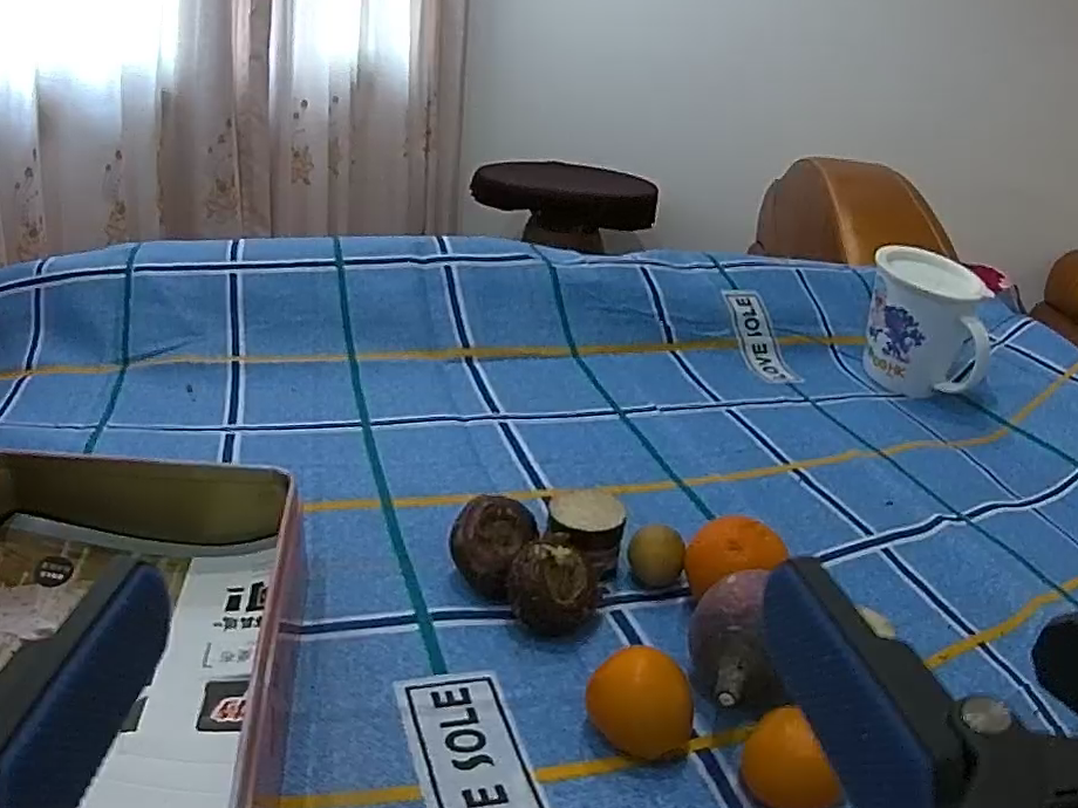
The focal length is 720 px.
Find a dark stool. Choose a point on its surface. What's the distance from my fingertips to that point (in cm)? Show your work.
Where the fingertips would meet: at (460, 546), depth: about 13.1 cm
Dark stool: at (571, 200), depth: about 211.7 cm
Forward = object depth - fingertip depth = 211.7 - 13.1 = 198.6 cm
Right of the fingertips: about 33.2 cm
Down from the fingertips: about -51.6 cm
Straight-line distance = sqrt(forward^2 + right^2 + down^2) = sqrt(198.6^2 + 33.2^2 + (-51.6)^2) = 207.9 cm
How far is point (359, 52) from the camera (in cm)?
198.4
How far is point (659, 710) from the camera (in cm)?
20.3
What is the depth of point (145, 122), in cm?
125.0
